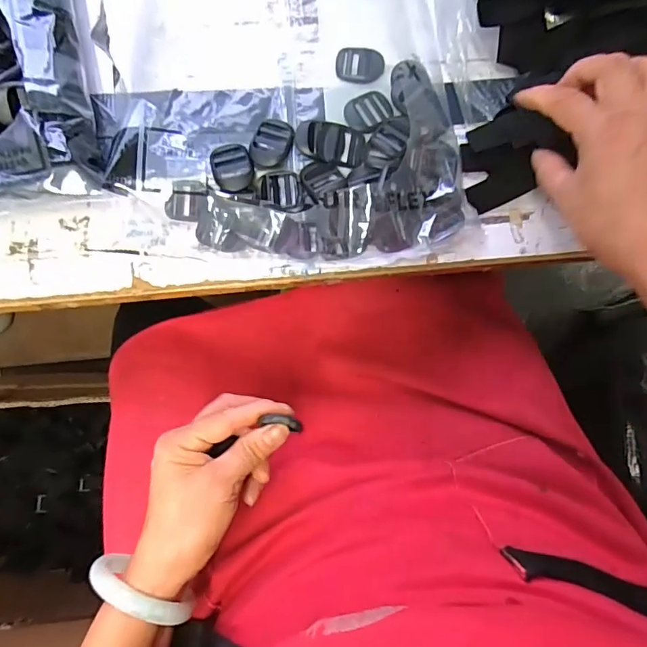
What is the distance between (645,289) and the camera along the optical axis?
10.73 inches

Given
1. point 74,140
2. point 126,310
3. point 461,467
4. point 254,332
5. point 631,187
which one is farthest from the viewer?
point 126,310

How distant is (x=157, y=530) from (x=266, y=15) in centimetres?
40.7

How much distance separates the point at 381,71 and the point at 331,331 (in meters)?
0.240

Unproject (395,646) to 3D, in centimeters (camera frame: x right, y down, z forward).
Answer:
(3.2, 14.2, 20.4)

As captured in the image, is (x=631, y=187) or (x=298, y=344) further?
(x=298, y=344)

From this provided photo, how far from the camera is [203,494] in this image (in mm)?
290

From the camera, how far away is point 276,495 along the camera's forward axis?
1.194 ft

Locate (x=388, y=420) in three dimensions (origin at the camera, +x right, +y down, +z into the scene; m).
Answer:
(0.062, 0.092, 0.439)

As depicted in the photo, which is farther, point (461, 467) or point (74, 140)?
point (461, 467)

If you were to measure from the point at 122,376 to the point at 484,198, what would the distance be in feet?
1.166

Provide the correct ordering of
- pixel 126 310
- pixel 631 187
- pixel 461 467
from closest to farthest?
pixel 631 187 < pixel 461 467 < pixel 126 310

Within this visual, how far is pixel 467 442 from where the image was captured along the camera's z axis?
400 millimetres

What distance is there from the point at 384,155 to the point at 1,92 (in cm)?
27.5

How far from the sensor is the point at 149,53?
378 mm

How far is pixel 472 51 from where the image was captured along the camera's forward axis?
1.262ft

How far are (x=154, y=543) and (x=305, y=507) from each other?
11.3 cm

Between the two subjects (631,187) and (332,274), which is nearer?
(631,187)

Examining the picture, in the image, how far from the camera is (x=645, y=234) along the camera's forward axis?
0.265 metres

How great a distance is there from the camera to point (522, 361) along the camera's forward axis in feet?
1.379

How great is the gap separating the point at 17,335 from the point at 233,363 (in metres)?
0.681

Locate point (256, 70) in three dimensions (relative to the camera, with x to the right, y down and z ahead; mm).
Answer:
(-56, -212, 389)

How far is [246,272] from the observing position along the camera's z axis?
0.359 meters
